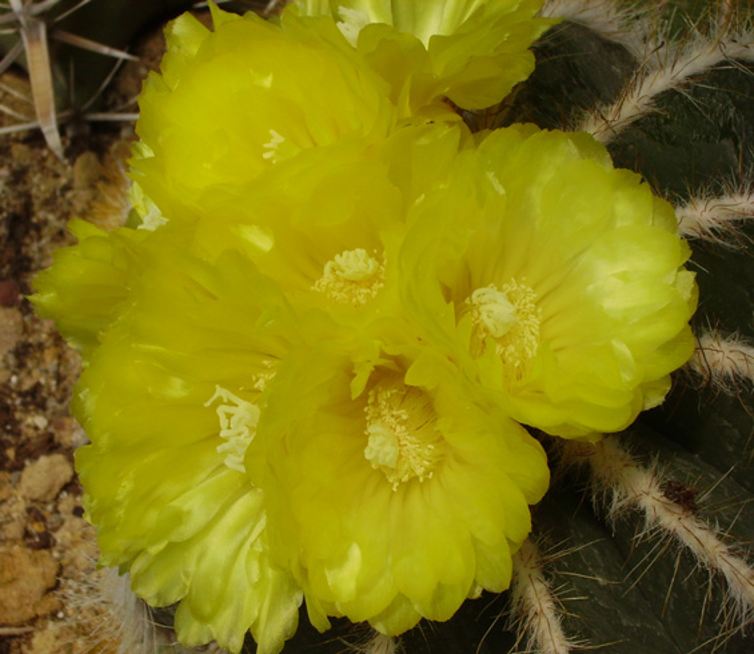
Ignore everything else; how wide is the yellow flower located at (554, 280)?
1) 0.034 meters
2) 0.050 meters
3) 0.023 meters
2
How far does the flower center located at (402, 434) lie from the point of view of this shot?
1) 0.063 meters
2) 0.114 meters
3) 0.206 meters
4) 0.372 meters
3
how far away is the yellow flower located at (554, 280) from the camera in this shot
1) 0.382 meters
2) 0.205 meters
2
Find the true width of the flower center located at (402, 434). Report lengths in m.
0.016 meters
What's the spatial distance between the flower center located at (402, 434) and the yellow flower located at (554, 280)?
1) 0.036 meters
2) 0.019 meters
3) 0.005 meters
4) 0.010 meters
1
